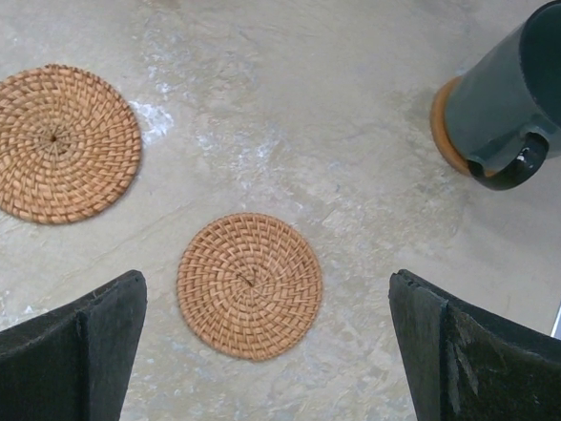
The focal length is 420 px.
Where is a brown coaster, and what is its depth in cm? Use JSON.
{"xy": [51, 142], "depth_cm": 26.8}
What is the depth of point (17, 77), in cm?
27.0
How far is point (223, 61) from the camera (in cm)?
30.4
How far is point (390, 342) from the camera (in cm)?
29.9
